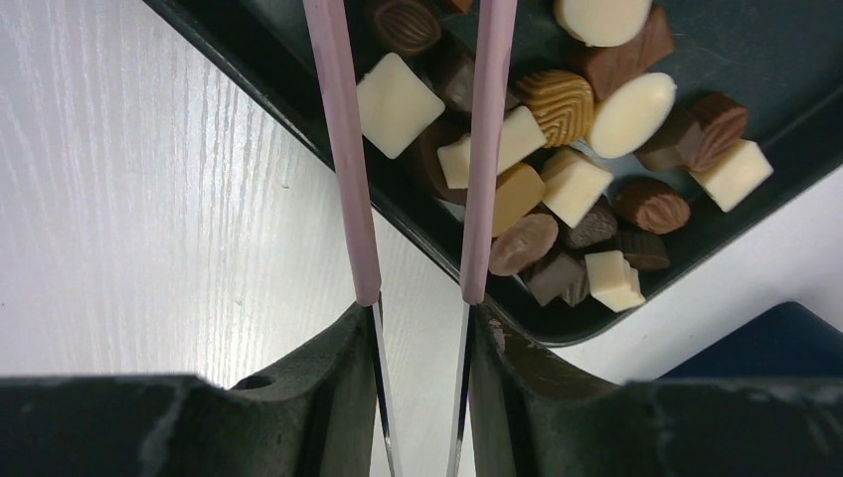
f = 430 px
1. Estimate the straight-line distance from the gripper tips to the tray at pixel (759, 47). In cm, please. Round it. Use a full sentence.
The straight-line distance between the gripper tips and the tray is 18 centimetres.
